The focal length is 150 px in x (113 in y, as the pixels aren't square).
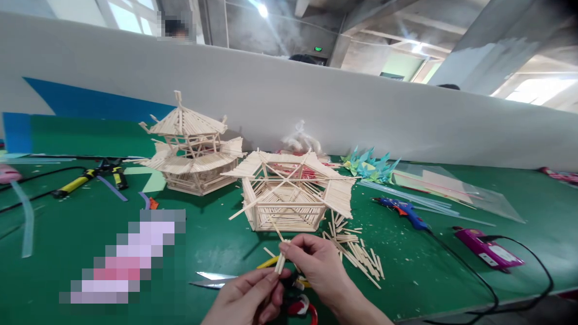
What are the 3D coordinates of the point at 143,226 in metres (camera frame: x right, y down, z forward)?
(-0.265, 0.155, 0.282)

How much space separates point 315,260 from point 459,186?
82.1 cm

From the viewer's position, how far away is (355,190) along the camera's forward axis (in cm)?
51.4

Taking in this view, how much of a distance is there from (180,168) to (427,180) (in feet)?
2.937

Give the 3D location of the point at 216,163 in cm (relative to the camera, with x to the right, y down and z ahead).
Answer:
(-17.4, 0.4, 37.4)

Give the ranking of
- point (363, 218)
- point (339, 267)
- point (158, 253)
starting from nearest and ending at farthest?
point (339, 267) → point (158, 253) → point (363, 218)

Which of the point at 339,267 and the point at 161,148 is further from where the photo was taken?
the point at 161,148

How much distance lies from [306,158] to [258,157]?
0.429 feet

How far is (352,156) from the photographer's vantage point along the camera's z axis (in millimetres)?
628

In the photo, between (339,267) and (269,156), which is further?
(269,156)

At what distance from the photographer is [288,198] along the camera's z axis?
42.8 cm

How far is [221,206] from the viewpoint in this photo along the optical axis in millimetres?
380

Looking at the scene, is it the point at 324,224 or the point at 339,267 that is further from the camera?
the point at 324,224

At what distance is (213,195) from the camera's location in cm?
41.1

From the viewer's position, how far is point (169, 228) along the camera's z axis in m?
0.319

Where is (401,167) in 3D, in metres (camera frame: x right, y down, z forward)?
(0.547, 0.034, 0.738)

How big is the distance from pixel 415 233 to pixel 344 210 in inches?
10.94

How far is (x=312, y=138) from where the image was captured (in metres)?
0.601

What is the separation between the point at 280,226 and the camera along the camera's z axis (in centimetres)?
34.5

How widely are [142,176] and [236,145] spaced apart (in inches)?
11.35

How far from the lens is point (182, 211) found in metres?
0.351

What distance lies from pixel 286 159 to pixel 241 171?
136 millimetres

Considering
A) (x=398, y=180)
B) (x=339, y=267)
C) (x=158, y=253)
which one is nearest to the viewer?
(x=339, y=267)
